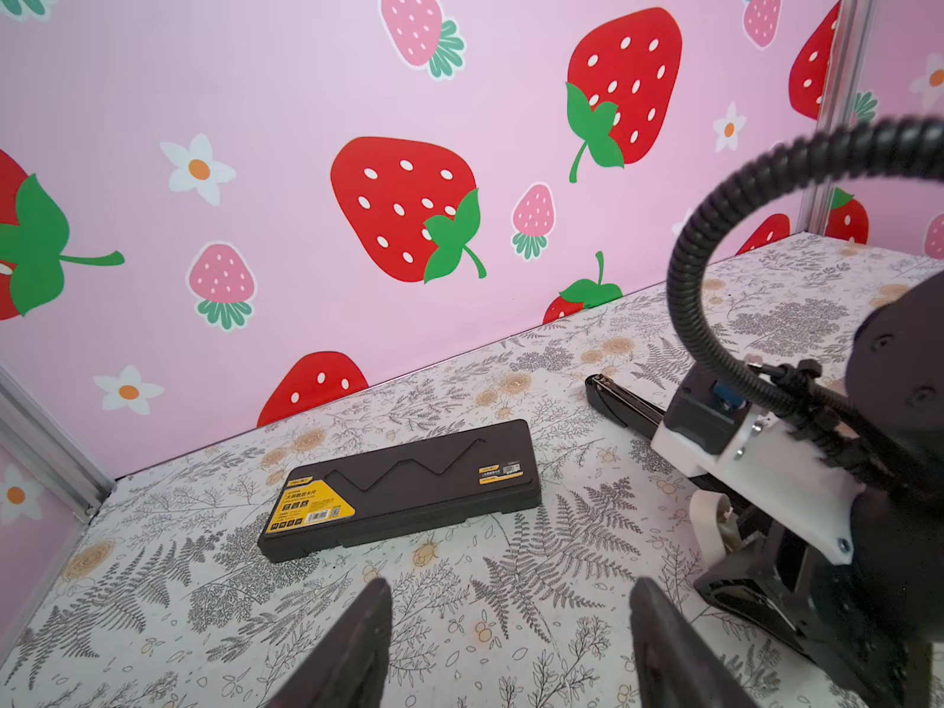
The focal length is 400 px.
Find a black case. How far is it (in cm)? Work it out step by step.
Pixel: (401, 490)
Edges: (268, 518), (535, 461)
Apparent span = √((535 − 268)² + (518 − 461)²) = 273 px
True span ≈ 24.4 cm
Distance = focal length × true span ÷ apparent span = 400 × 24.4 ÷ 273 = 35.8 cm
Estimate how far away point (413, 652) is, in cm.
27.0
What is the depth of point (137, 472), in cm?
52.6
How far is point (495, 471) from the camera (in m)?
0.352
